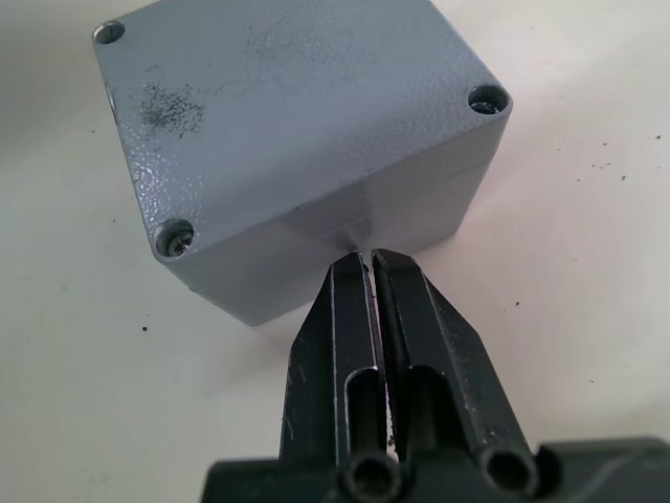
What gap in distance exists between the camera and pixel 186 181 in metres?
0.07

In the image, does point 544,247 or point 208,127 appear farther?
point 544,247

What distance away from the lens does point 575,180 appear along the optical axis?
125mm

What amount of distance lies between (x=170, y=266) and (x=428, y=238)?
0.220 ft

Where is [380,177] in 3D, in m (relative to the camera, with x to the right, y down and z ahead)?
(0.008, -0.012, 0.073)

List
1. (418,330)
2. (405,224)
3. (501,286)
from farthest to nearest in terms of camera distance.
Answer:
(501,286), (405,224), (418,330)

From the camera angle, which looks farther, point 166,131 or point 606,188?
point 606,188

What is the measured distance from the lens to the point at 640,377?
0.10m

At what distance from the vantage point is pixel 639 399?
10.1 centimetres

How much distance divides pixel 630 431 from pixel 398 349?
72 mm

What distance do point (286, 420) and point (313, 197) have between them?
36 millimetres

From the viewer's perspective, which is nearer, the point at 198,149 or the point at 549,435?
the point at 198,149

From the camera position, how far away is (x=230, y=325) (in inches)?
4.63

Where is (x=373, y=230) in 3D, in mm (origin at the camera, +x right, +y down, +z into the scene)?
(8, -4, 88)

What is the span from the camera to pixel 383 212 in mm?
84

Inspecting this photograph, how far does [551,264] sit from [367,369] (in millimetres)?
77

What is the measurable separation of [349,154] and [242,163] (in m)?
0.02

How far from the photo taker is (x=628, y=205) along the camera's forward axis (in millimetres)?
121

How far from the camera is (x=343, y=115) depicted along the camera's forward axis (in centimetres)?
7.4

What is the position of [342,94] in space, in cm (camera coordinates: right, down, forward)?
(0.1, -2.8, 7.6)

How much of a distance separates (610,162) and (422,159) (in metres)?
0.09

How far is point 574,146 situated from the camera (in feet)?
0.43

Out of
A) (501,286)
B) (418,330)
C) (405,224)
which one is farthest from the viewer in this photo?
(501,286)
